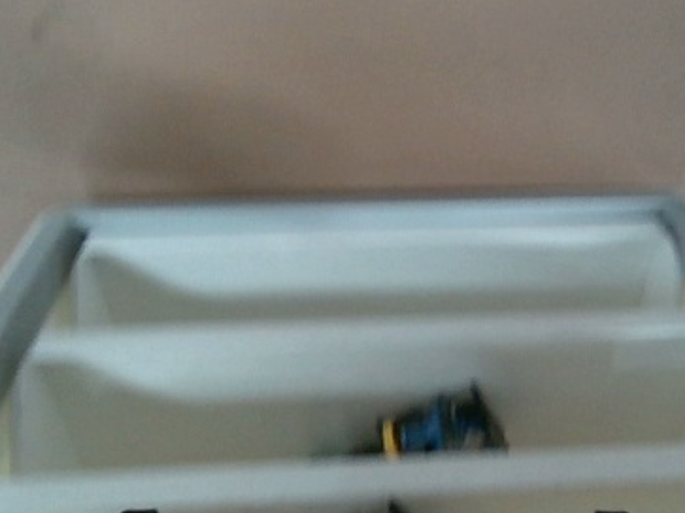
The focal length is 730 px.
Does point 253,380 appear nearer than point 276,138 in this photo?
Yes

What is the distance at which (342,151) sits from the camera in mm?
317

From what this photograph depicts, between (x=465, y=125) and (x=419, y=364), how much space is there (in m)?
0.106

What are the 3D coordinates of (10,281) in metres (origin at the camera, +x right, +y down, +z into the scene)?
(-0.122, 0.010, 0.284)

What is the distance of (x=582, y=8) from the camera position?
0.910ft

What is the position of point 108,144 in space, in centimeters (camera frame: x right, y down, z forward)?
(-9.7, -4.7, 31.9)

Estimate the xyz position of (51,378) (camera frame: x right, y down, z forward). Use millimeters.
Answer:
(-100, 43, 265)

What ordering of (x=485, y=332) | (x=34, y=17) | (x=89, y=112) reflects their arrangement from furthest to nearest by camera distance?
(x=89, y=112) → (x=34, y=17) → (x=485, y=332)

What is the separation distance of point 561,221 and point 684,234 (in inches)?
2.10

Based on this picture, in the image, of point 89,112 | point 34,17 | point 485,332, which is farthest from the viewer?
point 89,112

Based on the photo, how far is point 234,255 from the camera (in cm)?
31.8

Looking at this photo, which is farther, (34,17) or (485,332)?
(34,17)

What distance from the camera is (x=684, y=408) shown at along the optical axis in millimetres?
274

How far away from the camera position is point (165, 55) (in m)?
0.296

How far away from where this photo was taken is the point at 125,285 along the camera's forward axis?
0.320 meters

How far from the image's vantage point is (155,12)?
0.287 m

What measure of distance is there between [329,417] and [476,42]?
0.520 ft

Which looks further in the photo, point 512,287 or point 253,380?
point 512,287

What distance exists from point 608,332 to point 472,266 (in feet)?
0.251

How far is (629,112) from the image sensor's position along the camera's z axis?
30.1 centimetres

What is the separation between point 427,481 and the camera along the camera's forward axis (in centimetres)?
20.2

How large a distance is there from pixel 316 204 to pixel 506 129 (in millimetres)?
89

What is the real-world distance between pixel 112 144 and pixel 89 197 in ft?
0.097
